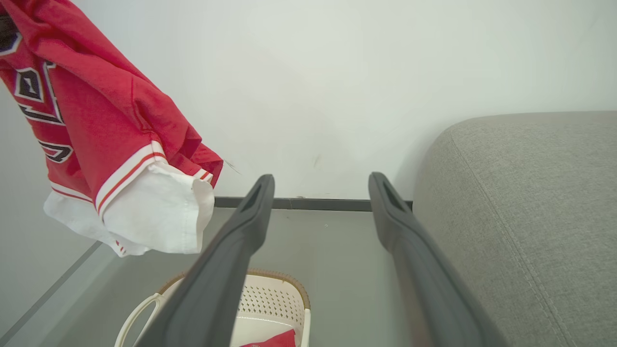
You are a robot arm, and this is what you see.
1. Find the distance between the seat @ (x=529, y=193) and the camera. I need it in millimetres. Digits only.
256
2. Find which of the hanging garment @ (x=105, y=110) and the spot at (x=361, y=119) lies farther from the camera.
spot at (x=361, y=119)
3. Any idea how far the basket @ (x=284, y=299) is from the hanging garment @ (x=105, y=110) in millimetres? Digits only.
425
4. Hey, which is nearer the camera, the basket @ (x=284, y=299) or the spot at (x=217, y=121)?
basket @ (x=284, y=299)
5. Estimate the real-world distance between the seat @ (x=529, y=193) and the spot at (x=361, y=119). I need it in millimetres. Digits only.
336
